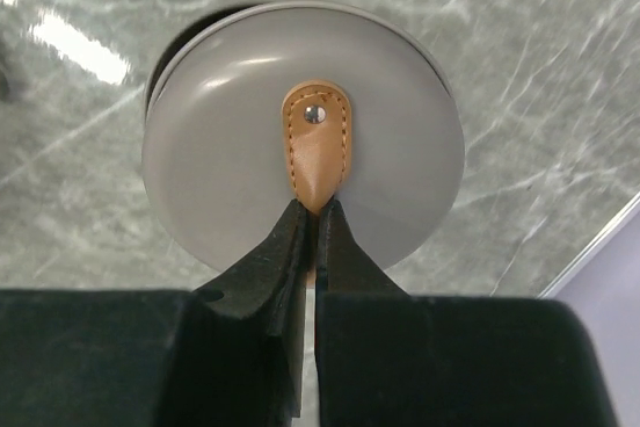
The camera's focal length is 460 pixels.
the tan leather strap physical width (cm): 1.9
